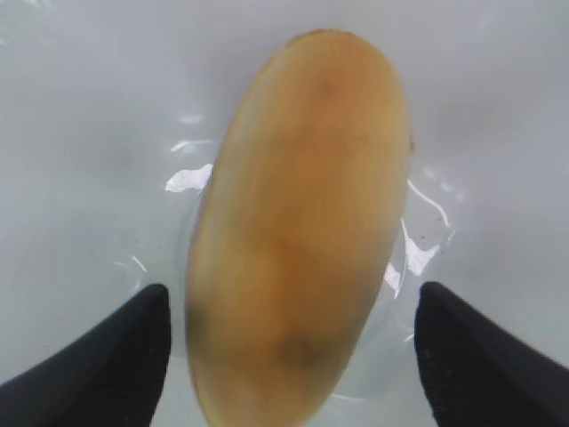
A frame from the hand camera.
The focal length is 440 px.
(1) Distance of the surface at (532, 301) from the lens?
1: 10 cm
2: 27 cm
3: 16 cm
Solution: 3: 16 cm
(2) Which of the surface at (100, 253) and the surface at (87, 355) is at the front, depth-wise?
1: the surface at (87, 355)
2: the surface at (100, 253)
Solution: 1: the surface at (87, 355)
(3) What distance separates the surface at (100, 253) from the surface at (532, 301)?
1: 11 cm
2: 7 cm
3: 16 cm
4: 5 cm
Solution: 3: 16 cm
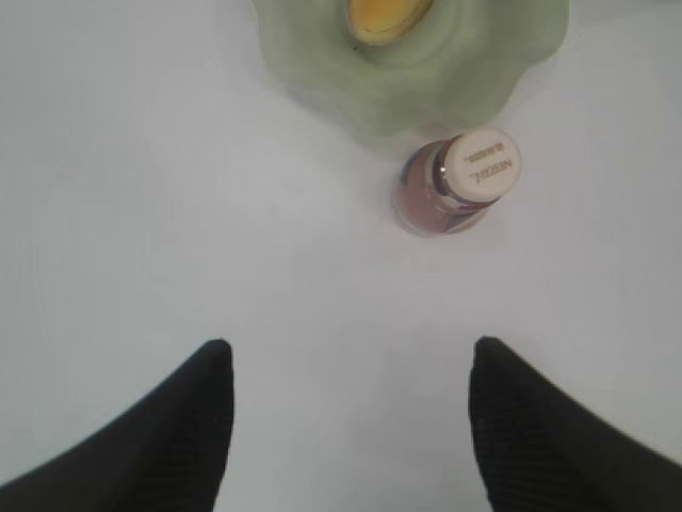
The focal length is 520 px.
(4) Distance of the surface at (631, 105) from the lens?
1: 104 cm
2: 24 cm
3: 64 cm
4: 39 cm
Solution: 4: 39 cm
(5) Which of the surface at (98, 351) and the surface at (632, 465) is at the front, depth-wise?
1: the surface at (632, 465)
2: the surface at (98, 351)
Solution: 1: the surface at (632, 465)
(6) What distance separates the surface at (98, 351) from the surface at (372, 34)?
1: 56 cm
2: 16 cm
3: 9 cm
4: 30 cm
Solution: 4: 30 cm
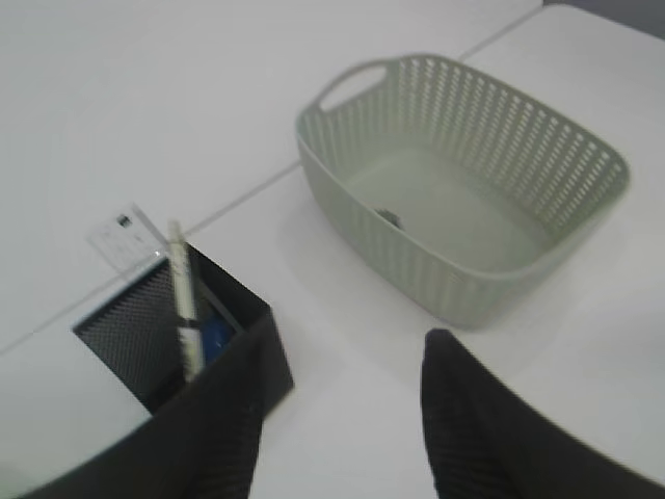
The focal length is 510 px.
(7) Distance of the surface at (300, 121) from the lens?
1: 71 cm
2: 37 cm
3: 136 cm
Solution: 2: 37 cm
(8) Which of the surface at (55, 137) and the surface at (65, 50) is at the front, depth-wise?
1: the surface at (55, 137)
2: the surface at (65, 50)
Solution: 1: the surface at (55, 137)
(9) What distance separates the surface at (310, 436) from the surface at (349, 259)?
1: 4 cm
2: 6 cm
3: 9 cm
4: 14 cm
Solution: 4: 14 cm
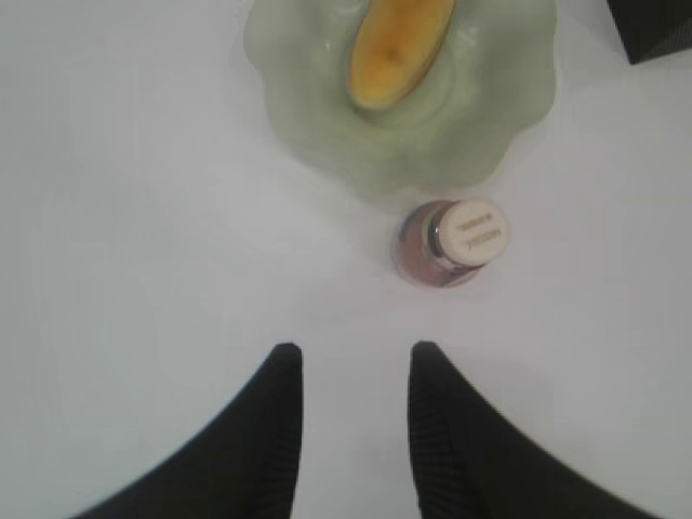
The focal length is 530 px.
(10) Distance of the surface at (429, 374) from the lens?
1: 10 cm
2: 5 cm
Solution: 1: 10 cm
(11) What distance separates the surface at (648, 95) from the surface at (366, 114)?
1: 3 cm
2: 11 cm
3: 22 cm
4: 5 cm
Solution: 3: 22 cm
